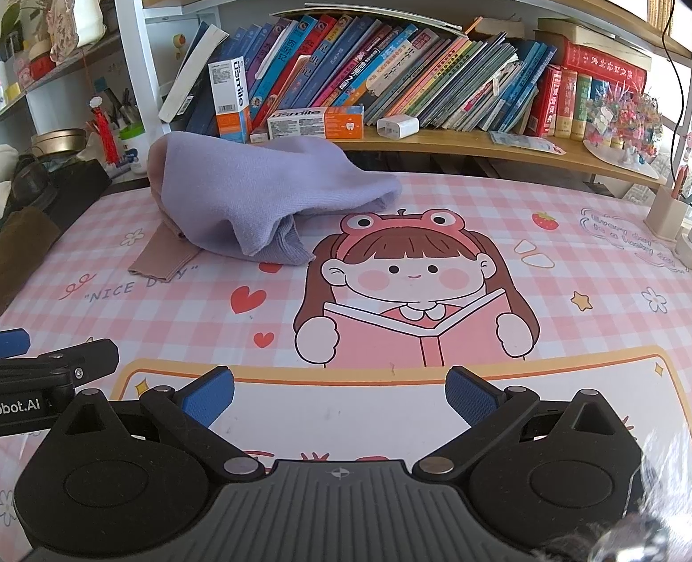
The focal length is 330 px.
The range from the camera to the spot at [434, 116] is 47.3 centimetres.
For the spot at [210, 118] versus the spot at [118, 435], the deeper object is the spot at [210, 118].
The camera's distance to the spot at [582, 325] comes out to 24.2 centimetres.
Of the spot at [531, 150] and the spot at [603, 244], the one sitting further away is the spot at [531, 150].
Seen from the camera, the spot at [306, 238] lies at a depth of 34.7 centimetres.
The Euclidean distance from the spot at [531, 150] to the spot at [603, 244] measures 19.5 centimetres.
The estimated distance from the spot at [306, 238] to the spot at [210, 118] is 34.0 centimetres.
